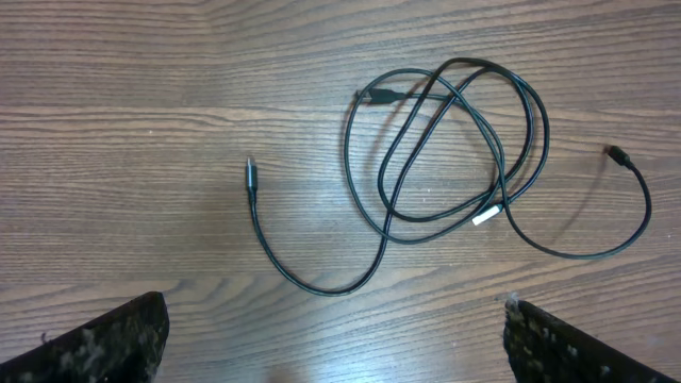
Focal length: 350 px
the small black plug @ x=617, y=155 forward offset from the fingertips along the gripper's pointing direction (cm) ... 28
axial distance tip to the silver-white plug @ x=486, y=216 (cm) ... 24
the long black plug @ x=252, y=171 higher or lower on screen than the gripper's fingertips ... higher
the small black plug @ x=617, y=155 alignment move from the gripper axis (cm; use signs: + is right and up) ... [30, -6]
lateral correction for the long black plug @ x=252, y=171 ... left
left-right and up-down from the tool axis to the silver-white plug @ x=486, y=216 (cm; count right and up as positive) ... [15, -11]
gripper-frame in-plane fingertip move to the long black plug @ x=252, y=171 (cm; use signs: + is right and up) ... [-8, -6]
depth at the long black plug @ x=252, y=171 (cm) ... 33
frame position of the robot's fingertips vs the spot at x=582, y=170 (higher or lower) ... lower
